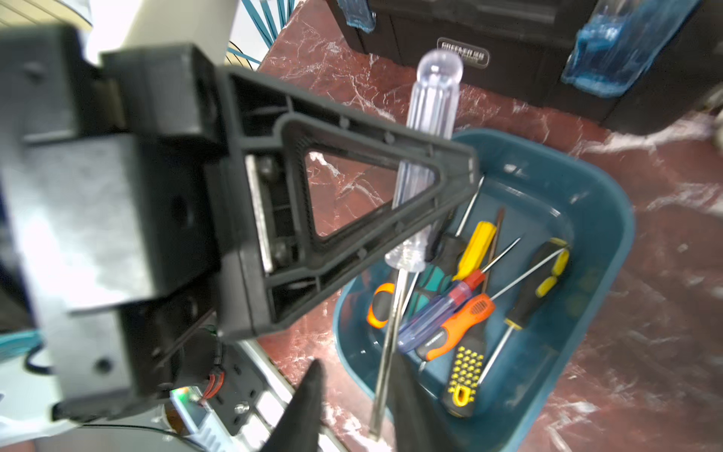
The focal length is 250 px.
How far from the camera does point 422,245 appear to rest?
0.310 ft

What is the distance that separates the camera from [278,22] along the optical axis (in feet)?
1.760

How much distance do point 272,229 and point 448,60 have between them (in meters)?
0.079

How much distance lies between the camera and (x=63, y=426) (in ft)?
0.667

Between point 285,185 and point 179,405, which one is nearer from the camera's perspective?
point 285,185

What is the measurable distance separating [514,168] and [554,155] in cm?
4.0

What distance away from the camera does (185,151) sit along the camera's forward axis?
57 millimetres

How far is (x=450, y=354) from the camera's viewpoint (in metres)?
0.247

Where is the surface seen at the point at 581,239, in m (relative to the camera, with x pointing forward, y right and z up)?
(0.227, 0.203, -0.014)

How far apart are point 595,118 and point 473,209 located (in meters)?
0.142

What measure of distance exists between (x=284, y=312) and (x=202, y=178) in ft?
0.125

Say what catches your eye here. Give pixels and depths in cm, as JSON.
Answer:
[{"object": "teal storage box", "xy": [610, 242], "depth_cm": 19.2}]

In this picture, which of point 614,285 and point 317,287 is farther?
point 614,285

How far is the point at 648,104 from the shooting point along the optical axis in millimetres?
208

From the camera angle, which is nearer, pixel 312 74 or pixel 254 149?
pixel 254 149

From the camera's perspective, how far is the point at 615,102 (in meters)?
0.224

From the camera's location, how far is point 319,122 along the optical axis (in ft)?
0.224

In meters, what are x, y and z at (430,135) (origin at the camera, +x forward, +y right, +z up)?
(0.081, 0.024, 0.026)
